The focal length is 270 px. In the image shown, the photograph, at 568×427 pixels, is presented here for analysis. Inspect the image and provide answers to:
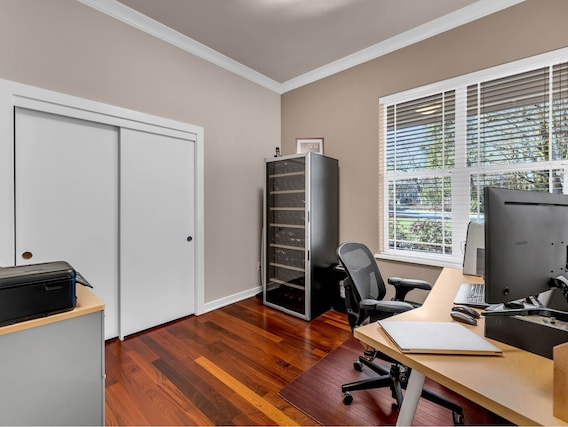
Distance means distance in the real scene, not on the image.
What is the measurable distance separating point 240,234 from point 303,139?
1443mm

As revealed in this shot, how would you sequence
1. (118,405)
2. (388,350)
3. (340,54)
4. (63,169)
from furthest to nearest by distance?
(340,54) → (63,169) → (118,405) → (388,350)

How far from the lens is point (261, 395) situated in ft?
5.82

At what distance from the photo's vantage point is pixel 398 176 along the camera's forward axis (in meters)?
2.98

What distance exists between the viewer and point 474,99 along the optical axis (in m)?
2.50

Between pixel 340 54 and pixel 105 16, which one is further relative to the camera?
pixel 340 54

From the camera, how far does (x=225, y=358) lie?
2.18 meters

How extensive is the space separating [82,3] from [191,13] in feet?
2.75

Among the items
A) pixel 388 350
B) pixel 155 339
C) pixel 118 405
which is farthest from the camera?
pixel 155 339

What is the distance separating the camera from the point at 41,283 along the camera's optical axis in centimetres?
106

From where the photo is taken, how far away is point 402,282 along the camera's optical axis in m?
2.02

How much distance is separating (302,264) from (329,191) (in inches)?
34.9

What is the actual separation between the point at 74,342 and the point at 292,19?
2864 mm

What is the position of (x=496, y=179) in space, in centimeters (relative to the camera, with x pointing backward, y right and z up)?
(-242, 180, 29)

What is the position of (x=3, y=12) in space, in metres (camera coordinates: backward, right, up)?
(-1.78, -1.91, 1.37)

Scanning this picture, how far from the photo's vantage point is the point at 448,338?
1024 millimetres

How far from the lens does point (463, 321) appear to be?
4.02ft

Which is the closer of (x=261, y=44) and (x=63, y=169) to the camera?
(x=63, y=169)

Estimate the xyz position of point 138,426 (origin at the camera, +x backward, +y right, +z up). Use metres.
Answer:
(-1.49, -0.82, -1.19)

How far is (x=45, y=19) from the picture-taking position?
1945 mm

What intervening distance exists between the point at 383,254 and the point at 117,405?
263 centimetres

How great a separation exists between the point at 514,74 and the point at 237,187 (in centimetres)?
277
